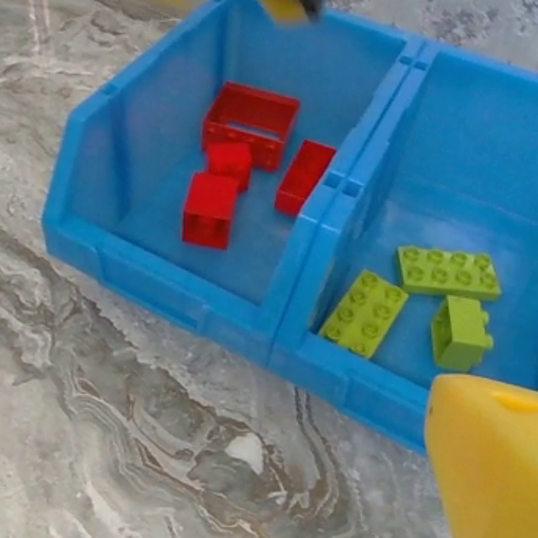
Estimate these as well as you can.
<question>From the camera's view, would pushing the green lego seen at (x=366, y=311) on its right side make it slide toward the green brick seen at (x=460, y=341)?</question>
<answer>no</answer>
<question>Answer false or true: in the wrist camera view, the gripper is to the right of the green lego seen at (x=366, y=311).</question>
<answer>false</answer>
